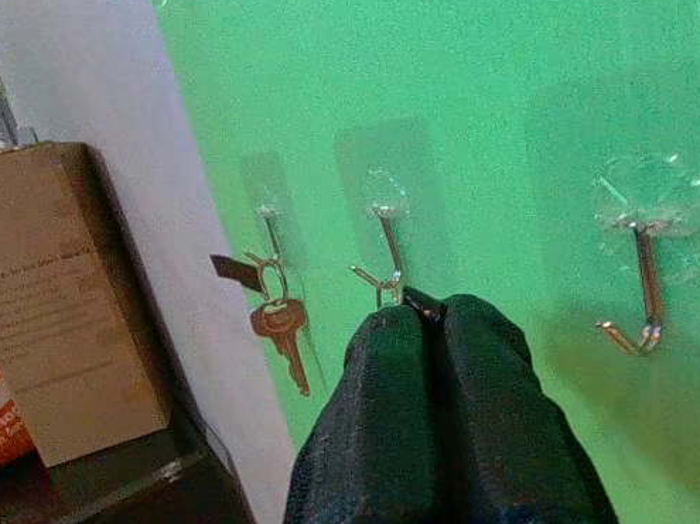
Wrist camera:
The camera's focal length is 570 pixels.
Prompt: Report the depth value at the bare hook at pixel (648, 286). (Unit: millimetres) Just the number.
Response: 103

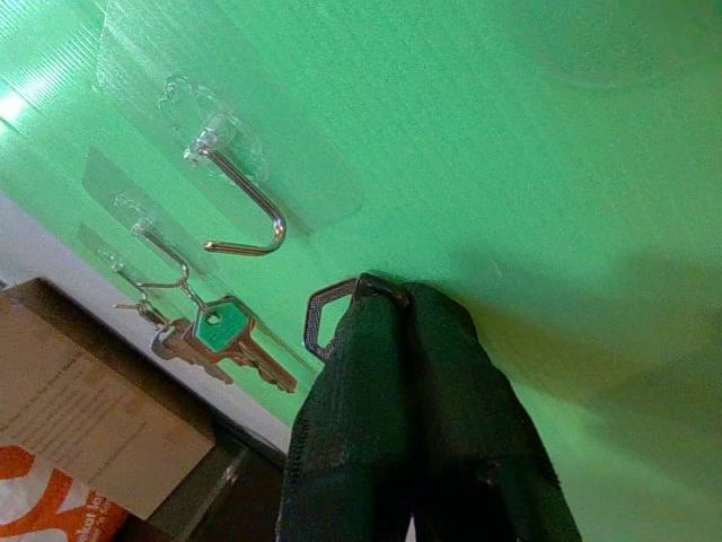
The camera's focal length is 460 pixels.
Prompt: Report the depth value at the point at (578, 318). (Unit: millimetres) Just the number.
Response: 81

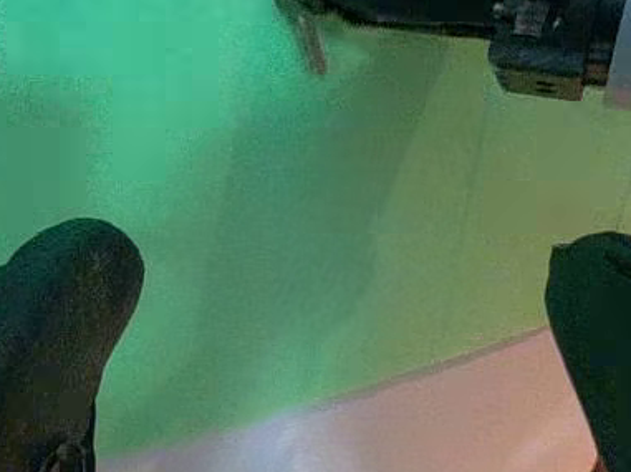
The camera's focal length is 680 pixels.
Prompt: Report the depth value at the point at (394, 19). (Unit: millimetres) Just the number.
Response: 226

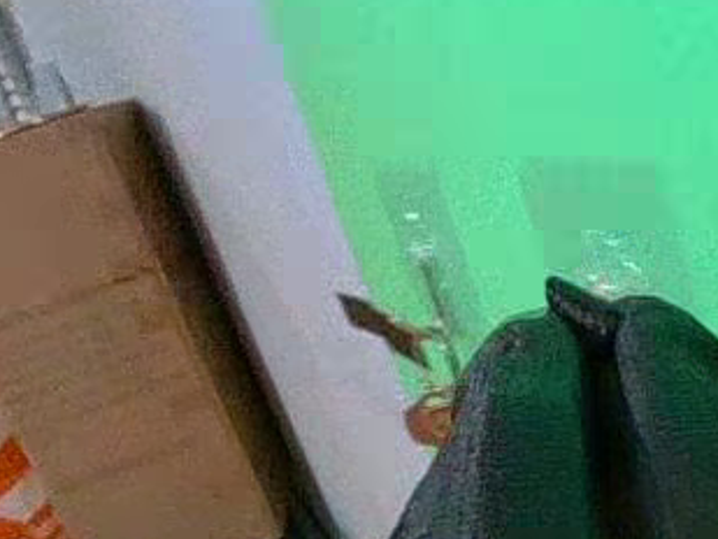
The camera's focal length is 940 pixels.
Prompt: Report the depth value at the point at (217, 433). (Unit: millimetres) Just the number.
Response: 815

